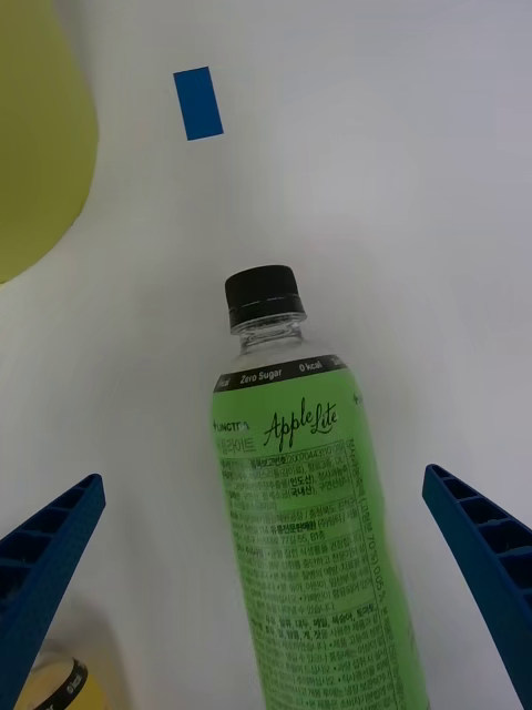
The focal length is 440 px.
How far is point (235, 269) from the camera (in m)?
0.22
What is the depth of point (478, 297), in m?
0.22
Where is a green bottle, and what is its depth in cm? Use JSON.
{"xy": [305, 521], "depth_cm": 14.7}
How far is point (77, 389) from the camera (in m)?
0.21
